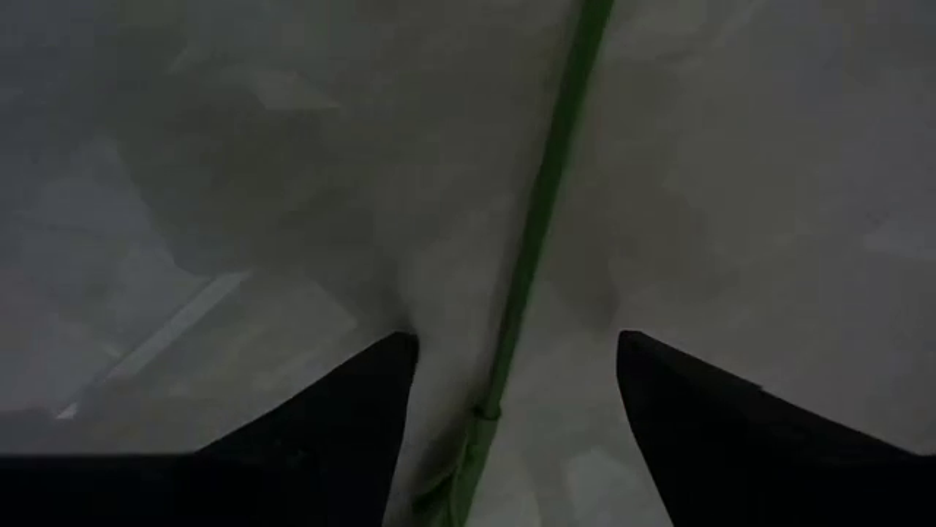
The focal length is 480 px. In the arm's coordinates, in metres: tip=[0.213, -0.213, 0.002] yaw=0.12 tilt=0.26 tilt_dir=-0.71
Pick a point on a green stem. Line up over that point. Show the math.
Green stem: pixel (534, 251)
Where the gripper would land: (505, 326)
Error right in the image ~ 0.006 m
Error up in the image ~ 0.020 m
Image right, in the arm's axes = (cos(yaw), sin(yaw)) = (cos(0.12), sin(0.12)) = (0.993, 0.120)
Image up, in the arm's axes = (-sin(yaw), cos(yaw)) = (-0.120, 0.993)
Move = error right * image right + error up * image up = 0.006 * (0.993, 0.120) + 0.020 * (-0.120, 0.993) = (0.004, 0.021) m
Goal = tip + move = (0.213, -0.213) + (0.004, 0.021) = (0.217, -0.192) m
Length of the move = sqrt(0.004**2 + 0.021**2) = 0.021 m
Lined up before moving (within 0.02 m)? 0.021 >= 0.02, so no
